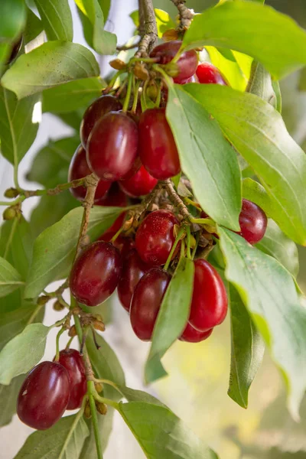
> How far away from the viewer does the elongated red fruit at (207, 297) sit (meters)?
0.188
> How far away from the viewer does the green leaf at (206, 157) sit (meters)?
0.168
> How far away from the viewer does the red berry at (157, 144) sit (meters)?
0.175
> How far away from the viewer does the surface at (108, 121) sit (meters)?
0.179
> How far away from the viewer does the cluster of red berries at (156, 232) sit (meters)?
0.199
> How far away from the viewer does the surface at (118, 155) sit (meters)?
0.177
